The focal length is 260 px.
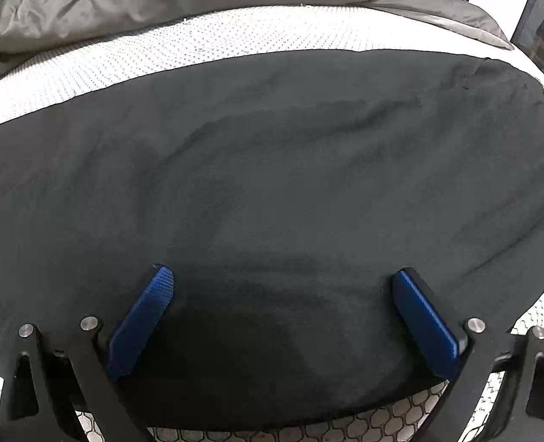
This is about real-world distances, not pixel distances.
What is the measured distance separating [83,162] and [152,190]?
0.214 feet

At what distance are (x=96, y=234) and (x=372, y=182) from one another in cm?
15.5

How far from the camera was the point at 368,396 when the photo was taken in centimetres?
9.7

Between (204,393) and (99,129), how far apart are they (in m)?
0.185

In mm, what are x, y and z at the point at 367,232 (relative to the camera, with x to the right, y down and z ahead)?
(48, 6, 128)

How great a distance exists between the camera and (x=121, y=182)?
0.136 meters

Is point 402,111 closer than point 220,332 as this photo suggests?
No

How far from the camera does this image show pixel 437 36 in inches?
15.55

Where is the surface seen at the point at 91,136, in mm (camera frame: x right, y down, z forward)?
(-134, -58, 155)

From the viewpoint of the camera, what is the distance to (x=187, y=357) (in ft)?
0.355

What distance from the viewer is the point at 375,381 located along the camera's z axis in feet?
0.331

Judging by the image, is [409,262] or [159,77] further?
[159,77]

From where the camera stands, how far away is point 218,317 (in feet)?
0.376

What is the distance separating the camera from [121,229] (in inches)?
4.82

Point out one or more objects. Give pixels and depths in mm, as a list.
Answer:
- white honeycomb-patterned mattress [246, 34]: 288 mm

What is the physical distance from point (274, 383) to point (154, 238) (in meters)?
0.089

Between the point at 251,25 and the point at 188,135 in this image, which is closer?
the point at 188,135

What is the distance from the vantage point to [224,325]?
11.3cm
